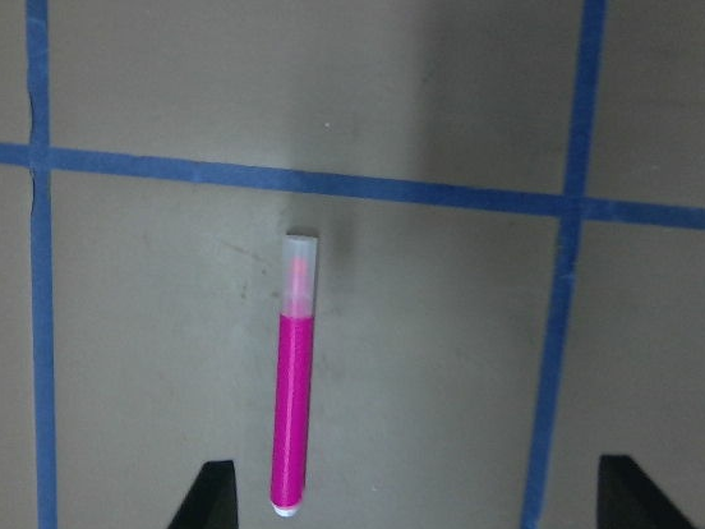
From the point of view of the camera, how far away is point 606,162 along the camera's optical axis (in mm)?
243

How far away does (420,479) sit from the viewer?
273 mm

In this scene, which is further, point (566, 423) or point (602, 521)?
point (566, 423)

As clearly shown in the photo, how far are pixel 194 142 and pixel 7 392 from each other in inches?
5.99

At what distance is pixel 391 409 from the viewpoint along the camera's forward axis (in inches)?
10.54

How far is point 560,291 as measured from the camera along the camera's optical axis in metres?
0.256

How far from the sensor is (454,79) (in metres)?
0.244

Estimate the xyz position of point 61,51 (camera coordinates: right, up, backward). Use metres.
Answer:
(-0.126, 0.092, -0.257)

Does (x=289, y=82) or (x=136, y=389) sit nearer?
(x=289, y=82)

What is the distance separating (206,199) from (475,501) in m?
0.185

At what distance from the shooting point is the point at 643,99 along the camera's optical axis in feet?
0.773

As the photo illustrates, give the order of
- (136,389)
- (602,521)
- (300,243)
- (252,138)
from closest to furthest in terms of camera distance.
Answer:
(602,521) → (300,243) → (252,138) → (136,389)

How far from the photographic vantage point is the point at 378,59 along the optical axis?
24.6 cm

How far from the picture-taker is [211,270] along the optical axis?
27.0 centimetres

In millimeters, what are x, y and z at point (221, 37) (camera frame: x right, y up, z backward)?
(-56, 97, -251)

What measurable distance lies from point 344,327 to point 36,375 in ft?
0.491

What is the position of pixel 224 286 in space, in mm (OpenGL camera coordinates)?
(-58, -10, -271)

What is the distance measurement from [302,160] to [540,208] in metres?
0.105

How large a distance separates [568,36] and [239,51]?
0.450 ft

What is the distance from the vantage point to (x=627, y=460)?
0.138m

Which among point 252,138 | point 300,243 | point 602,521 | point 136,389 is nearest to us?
point 602,521

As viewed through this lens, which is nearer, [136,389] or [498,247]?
[498,247]

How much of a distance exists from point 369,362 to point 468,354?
44 millimetres
